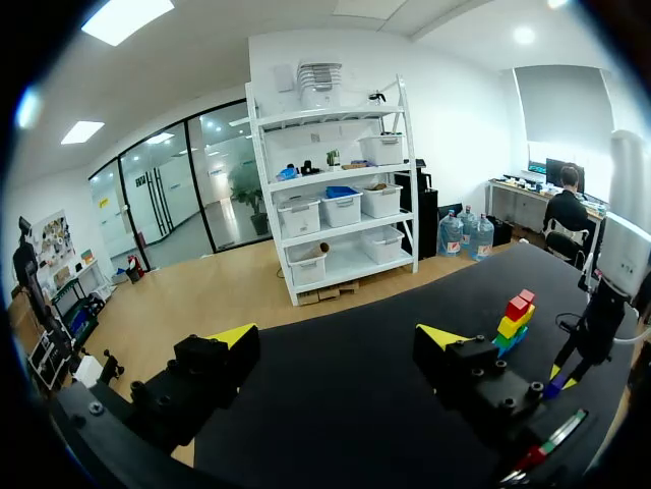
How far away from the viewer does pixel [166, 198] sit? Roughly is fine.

roughly 8 ft

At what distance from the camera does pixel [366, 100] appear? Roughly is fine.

roughly 5 ft

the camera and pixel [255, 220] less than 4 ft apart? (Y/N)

N

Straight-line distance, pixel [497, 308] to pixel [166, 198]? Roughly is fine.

roughly 12 ft

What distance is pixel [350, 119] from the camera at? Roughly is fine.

roughly 6 ft

